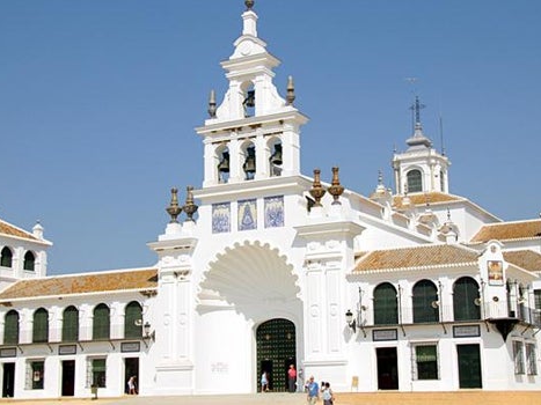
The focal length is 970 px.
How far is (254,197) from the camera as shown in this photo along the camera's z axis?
4410 centimetres

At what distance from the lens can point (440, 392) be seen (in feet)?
117

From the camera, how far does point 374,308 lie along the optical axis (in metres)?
41.5

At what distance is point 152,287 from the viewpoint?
48970 mm

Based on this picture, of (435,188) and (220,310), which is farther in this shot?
(435,188)

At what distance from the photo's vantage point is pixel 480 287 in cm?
3945

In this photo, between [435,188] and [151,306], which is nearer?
[151,306]

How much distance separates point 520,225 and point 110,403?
28946 mm

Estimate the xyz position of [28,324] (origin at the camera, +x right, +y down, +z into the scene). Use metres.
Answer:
(-12.94, 6.53, 52.10)

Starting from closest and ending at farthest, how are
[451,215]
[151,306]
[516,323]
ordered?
[516,323] < [151,306] < [451,215]

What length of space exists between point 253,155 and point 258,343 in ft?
28.7

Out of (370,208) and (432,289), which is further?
(370,208)

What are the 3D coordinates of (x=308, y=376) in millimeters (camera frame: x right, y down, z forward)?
(1620, 7384, 41211)

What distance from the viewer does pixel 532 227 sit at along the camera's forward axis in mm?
57418

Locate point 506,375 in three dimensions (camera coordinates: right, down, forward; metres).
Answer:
(9.41, 6.90, 38.70)

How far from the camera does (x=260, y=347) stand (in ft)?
149

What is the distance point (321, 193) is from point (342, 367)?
296 inches

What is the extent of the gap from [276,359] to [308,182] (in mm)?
8360

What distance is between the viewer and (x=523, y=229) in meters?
57.8

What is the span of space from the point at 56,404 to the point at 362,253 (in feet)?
49.6

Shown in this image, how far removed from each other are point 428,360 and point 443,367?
0.80 m

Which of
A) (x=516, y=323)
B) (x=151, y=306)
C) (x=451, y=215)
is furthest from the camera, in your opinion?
(x=451, y=215)

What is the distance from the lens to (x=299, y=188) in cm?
4315
